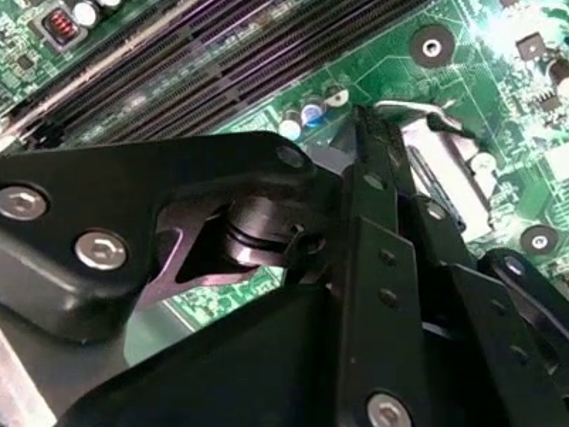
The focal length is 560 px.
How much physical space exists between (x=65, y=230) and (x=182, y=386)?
26 mm

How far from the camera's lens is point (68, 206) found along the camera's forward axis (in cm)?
7.9

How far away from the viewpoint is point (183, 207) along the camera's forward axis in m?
0.10

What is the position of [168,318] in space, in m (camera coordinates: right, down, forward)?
(-0.044, 0.040, 0.222)

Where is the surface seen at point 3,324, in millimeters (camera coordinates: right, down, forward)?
(-35, 14, 74)

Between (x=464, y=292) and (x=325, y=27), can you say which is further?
(x=325, y=27)

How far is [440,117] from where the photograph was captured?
6.18 inches

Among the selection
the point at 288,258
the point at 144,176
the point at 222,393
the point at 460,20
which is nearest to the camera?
the point at 222,393

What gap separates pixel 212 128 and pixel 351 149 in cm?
4.7

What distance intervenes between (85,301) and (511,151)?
0.429ft

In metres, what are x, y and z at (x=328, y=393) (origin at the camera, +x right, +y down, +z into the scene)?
(0.005, 0.021, 0.068)

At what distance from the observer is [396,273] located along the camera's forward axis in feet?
0.30

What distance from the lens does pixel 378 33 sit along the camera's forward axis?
0.475 ft

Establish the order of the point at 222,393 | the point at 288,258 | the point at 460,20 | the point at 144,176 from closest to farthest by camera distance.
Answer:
the point at 222,393, the point at 144,176, the point at 288,258, the point at 460,20

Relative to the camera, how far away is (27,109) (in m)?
0.16

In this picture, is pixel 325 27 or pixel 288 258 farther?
pixel 325 27

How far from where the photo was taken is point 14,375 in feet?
0.24

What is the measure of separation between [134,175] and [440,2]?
0.09 m

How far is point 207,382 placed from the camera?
0.221ft

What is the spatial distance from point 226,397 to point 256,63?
10.5 cm

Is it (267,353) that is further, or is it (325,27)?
(325,27)

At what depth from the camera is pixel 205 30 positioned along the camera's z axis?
5.77 inches

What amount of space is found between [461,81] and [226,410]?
117mm
